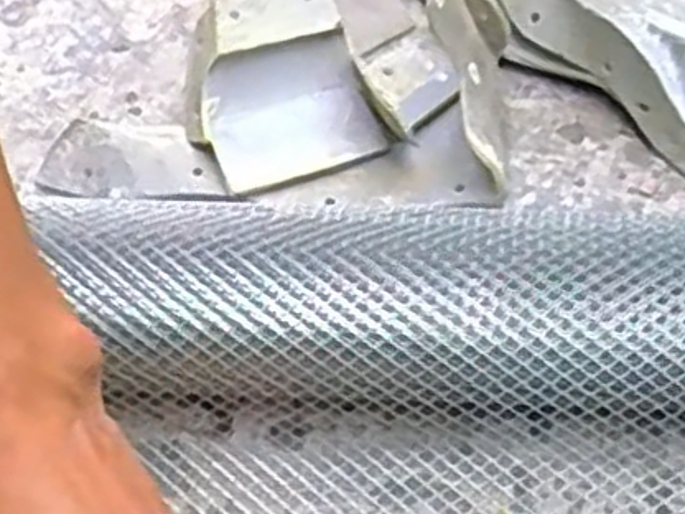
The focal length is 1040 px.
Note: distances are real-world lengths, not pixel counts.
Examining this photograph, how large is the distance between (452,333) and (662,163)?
225 mm

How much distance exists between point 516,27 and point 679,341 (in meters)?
0.283

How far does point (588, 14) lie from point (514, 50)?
56 mm

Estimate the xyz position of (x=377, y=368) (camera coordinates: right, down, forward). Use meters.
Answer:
(0.017, 0.052, 0.488)

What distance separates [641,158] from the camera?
0.635m

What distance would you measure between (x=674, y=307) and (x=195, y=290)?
22.5 cm

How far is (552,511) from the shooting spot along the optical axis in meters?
0.490

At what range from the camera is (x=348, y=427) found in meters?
0.507

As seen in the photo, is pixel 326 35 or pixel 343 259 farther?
pixel 326 35

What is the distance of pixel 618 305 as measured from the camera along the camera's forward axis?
469 millimetres

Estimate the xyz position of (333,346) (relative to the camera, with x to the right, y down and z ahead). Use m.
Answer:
(-0.004, 0.042, 0.491)

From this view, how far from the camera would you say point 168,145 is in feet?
2.141

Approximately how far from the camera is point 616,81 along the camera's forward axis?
647mm

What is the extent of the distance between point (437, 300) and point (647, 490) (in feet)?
0.443

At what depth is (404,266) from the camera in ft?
1.604

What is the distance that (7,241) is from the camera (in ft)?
1.116

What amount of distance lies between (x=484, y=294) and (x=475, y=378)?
39 mm

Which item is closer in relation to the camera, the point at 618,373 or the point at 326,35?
the point at 618,373

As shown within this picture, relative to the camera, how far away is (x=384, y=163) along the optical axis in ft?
2.107

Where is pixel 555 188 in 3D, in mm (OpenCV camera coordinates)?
(131, -42, 629)

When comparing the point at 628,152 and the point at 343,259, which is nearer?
the point at 343,259
